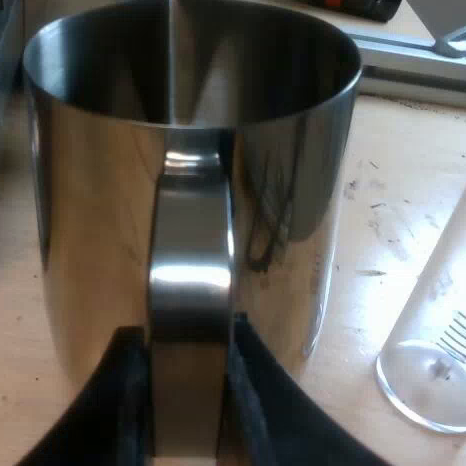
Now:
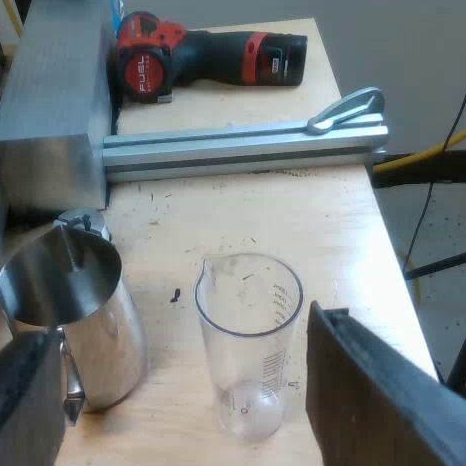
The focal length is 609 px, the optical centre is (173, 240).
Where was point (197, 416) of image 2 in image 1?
[343, 383]
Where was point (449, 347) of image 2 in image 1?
hidden
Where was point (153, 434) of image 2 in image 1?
hidden
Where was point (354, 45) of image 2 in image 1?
hidden
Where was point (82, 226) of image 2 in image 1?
hidden
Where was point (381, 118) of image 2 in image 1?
out of view
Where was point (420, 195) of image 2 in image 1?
hidden
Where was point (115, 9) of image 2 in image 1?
out of view
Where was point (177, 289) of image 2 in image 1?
hidden
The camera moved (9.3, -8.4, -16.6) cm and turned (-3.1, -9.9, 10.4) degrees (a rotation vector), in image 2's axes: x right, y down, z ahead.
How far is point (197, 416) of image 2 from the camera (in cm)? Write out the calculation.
In image 1: (343, 383)
Lens distortion: small
Without the rotation = (343, 383) rotated by (3.1, 9.9, -10.4) degrees = (483, 313)
Parallax in x = 483 - 197 = 286 px
Pixels from centre = 483 - 173 = 310 px
Depth = (focal length × move right - pixels from centre × move ahead) / parallax = (609 × 9.3 - 310 × (-16.6)) / 286 = (5663.7 - (-5146)) / 286 = 10809.7 / 286 = 37.8 cm
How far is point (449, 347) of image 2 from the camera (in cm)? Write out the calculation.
In image 1: hidden, so can't triangulate
Estimated depth ≈ 123.9 cm
